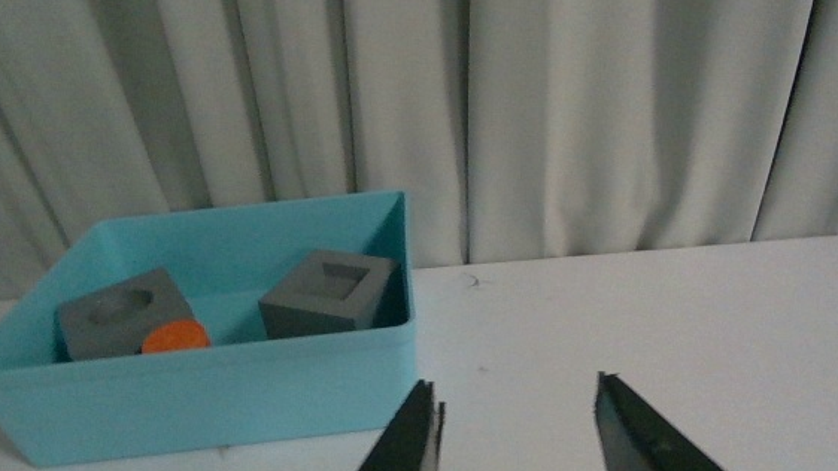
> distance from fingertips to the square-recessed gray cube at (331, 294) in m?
Around 0.420 m
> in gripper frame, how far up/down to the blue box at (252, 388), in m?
Down: 0.225 m
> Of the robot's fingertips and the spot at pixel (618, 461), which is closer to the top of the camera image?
The robot's fingertips
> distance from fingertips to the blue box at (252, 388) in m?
Around 0.363 m
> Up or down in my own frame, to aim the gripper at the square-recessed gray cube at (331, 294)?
Down
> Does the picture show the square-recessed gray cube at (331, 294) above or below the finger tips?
Above
